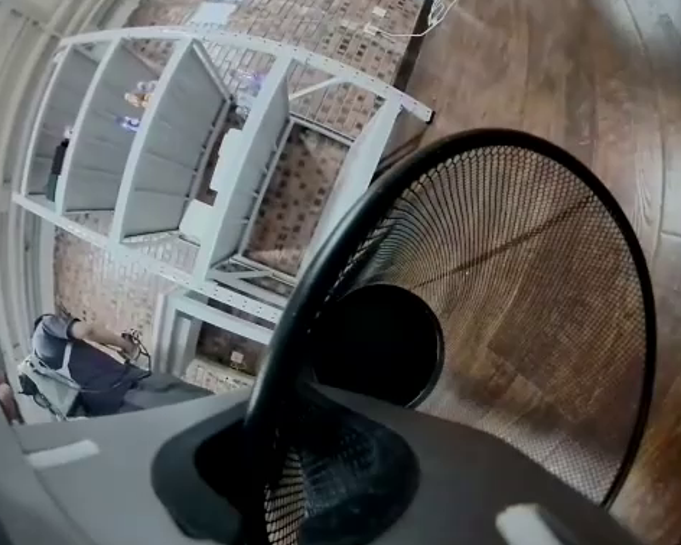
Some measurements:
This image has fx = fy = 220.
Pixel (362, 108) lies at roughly forty-six inches from the camera.
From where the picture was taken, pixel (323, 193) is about forty-nine inches away.
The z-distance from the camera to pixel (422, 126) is thirty-one inches.
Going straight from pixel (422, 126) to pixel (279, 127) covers twenty-seven inches.
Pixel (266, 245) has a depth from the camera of fifty inches.
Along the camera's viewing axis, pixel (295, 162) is forty-seven inches out.
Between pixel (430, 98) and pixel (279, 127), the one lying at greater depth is pixel (279, 127).
